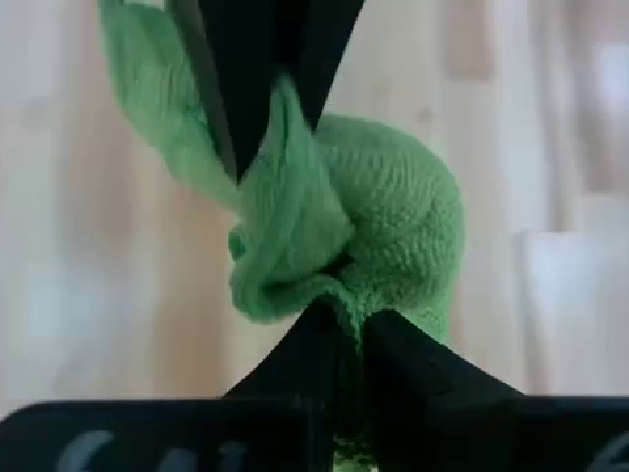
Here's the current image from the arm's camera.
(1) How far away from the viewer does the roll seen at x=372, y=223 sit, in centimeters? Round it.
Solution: Its depth is about 10 cm.
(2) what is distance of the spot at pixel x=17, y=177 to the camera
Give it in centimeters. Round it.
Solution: About 20 cm.
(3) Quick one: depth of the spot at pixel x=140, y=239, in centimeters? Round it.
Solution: It's roughly 21 cm from the lens.
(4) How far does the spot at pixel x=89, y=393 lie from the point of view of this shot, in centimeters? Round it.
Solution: The depth is 20 cm.
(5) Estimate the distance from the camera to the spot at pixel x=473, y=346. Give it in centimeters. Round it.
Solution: It's about 25 cm away.
